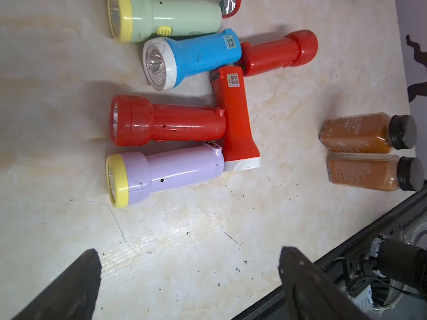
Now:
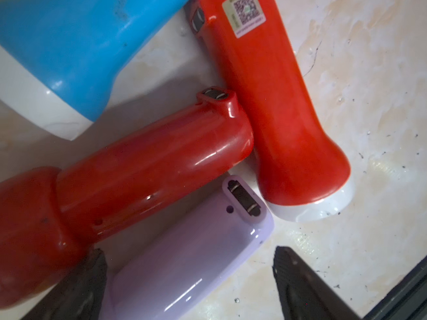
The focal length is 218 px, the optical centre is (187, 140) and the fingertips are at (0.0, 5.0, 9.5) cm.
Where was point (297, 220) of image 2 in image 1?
[235, 169]
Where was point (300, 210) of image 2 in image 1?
[237, 163]
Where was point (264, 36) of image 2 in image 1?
[238, 91]
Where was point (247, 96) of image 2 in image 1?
[227, 112]
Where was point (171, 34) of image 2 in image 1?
[202, 79]
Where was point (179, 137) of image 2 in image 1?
[199, 112]
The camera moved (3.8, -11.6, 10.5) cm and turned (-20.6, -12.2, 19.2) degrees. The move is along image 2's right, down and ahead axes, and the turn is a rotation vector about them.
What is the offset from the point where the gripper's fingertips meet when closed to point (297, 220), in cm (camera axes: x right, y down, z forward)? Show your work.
Same point in image 1: (235, 169)
Lens distortion: small
Without the rotation = (235, 169) rotated by (20.6, 12.2, -19.2) degrees = (283, 62)
Disparity in y = 62 - 220 = -158 px
Pixels from centre = 62 - 140 = -78 px
Depth = (focal length × move down - pixels from centre × move ahead) / disparity = (218 × (-11.6) - (-78) × 10.5) / (-158) = (-2528.8 - (-819)) / (-158) = -1709.8 / (-158) = 10.8 cm
Right of the camera ≈ 5.4 cm
Down from the camera ≈ 3.7 cm
Offset = (right, down, depth) - fingertips = (5.4, 3.7, 10.8) - (0.0, 5.0, 9.5) = (5.4, -1.3, 1.3) cm
Between the fingers? no
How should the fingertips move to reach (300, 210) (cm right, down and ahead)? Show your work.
Same point in image 1: (237, 163)
Lens distortion: small
Without the rotation = (237, 163) rotated by (20.6, 12.2, -19.2) degrees = (284, 54)
Disparity in y = 54 - 210 = -156 px
Pixels from centre = 54 - 140 = -86 px
Depth = (focal length × move down - pixels from centre × move ahead) / disparity = (218 × (-11.6) - (-86) × 10.5) / (-156) = (-2528.8 - (-903)) / (-156) = -1625.8 / (-156) = 10.4 cm
Right of the camera = (x - centre x) × depth / focal length = (300 - 187) × 10.4 / 218 = 5.4 cm
Down from the camera = (y - centre y) × depth / focal length = (210 - 140) × 10.4 / 218 = 3.3 cm
Offset = (right, down, depth) - fingertips = (5.4, 3.3, 10.4) - (0.0, 5.0, 9.5) = (5.4, -1.7, 0.9) cm
Between the fingers? no
